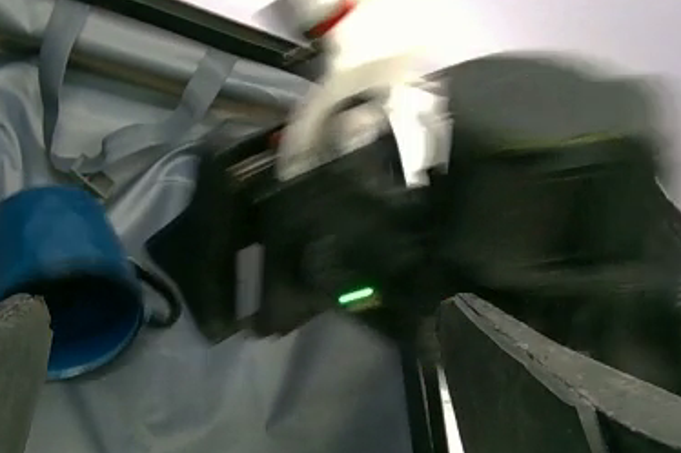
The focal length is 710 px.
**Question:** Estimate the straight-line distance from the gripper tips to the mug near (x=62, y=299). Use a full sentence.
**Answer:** The straight-line distance between the gripper tips and the mug near (x=62, y=299) is 29.4 centimetres.

